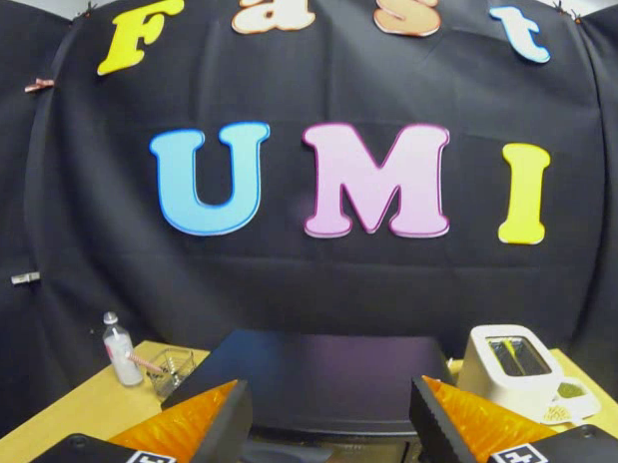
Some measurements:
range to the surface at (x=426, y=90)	29 inches
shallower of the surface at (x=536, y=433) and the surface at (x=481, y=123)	the surface at (x=536, y=433)
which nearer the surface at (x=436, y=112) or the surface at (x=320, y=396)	the surface at (x=320, y=396)
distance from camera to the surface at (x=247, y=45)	29 inches
